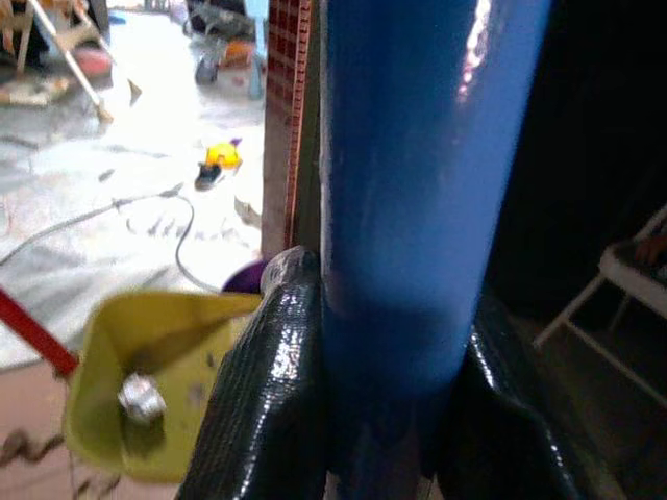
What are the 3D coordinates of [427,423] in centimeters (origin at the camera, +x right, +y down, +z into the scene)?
(1.4, 2.7, 6.2)

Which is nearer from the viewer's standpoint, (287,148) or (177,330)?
(177,330)

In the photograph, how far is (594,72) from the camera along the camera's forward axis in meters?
0.879

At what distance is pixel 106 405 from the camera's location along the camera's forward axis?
20.47 inches

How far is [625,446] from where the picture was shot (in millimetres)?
936

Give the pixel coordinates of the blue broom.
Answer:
(417, 177)

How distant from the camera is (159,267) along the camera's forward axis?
1250mm

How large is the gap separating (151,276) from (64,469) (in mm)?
532

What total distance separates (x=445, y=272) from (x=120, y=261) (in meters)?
1.356

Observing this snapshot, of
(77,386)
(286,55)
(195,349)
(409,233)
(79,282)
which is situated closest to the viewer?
(409,233)

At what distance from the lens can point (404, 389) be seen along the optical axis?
0.191ft

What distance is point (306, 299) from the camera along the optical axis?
68 mm

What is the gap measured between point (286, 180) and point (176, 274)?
0.442 meters

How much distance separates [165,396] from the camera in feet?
1.885

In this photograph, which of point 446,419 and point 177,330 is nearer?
point 446,419

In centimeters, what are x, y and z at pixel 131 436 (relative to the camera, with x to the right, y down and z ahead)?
(-25.9, 24.9, 54.0)

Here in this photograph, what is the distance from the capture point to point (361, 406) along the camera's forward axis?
0.197 ft

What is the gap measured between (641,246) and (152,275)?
1205mm
